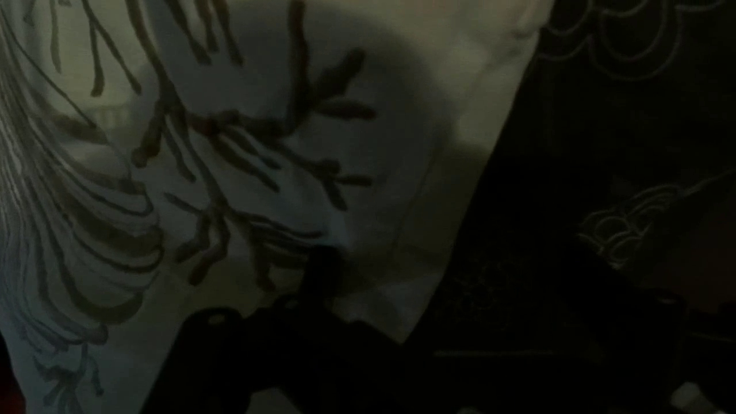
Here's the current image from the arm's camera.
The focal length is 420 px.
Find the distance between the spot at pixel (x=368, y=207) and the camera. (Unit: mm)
144mm
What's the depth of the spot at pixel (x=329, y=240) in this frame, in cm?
15.3cm
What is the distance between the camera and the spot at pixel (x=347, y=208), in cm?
14.5cm
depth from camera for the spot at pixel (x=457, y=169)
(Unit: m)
0.136m
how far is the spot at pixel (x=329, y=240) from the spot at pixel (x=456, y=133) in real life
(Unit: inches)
2.3in
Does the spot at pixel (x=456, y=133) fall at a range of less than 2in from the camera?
no
